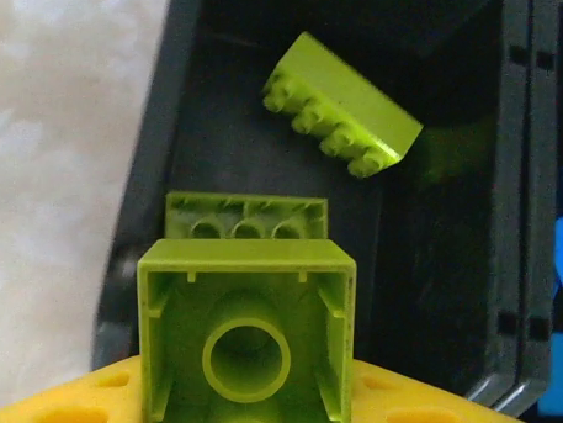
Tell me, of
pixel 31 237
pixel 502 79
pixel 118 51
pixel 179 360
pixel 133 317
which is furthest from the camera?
pixel 118 51

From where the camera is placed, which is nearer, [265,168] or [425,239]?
[425,239]

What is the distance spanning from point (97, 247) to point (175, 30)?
3.93 inches

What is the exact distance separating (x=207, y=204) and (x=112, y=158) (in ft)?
0.167

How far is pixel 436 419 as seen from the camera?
2.87 inches

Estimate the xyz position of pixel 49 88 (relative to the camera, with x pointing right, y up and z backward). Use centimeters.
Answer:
(-10.0, 5.3, -20.0)

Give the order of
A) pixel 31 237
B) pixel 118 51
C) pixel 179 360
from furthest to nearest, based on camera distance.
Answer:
pixel 118 51
pixel 31 237
pixel 179 360

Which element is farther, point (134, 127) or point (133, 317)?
point (134, 127)

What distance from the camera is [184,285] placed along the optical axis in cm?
8.4

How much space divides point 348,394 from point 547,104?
137 mm

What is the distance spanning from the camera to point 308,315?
86mm

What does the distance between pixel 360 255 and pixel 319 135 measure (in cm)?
5.7

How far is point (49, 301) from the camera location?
0.186 metres

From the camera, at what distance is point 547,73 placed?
17.0cm

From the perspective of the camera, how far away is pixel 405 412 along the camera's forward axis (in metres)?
0.072

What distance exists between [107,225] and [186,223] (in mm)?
38

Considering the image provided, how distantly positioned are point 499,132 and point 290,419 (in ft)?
0.398

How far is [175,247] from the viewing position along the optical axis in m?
0.083

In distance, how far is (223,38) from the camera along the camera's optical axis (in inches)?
8.69

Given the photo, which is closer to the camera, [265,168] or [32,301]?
[32,301]

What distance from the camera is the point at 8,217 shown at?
0.614ft

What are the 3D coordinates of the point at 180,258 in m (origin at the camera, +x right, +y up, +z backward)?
(-0.016, -0.007, -0.076)

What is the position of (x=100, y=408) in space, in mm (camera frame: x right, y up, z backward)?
(-26, -29, -69)
